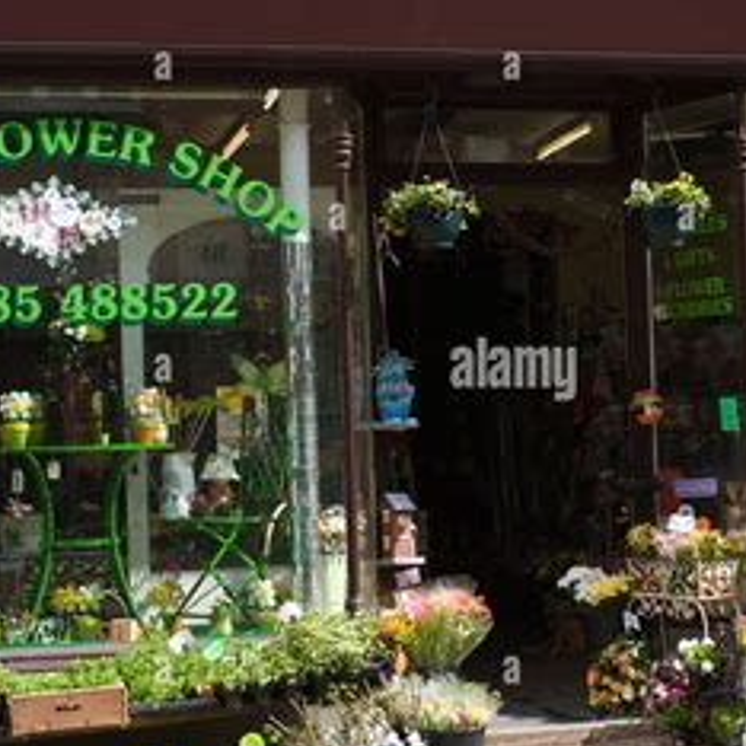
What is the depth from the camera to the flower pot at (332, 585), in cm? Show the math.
Edges: (333, 552), (334, 612)
Physical size parallel to the image plane ≈ 32.4 cm
Size in the image = √((334 − 333)² + (612 − 552)²) = 60 px
Focal length ≈ 1830 px
Depth = focal length × physical size ÷ size in the image = 1830 × 32.4 ÷ 60 = 988.2 cm
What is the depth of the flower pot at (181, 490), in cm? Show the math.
Edges: (178, 452), (178, 520)
Physical size parallel to the image plane ≈ 36.8 cm
Size in the image = 520 − 452 = 68 px
Depth = focal length × physical size ÷ size in the image = 1830 × 36.8 ÷ 68 = 990.4 cm
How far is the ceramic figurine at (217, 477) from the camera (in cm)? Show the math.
Edges: (225, 450), (212, 514)
Physical size parallel to the image plane ≈ 35.8 cm
Size in the image = √((225 − 212)² + (514 − 450)²) = 65 px
Depth = focal length × physical size ÷ size in the image = 1830 × 35.8 ÷ 65 = 1007.9 cm
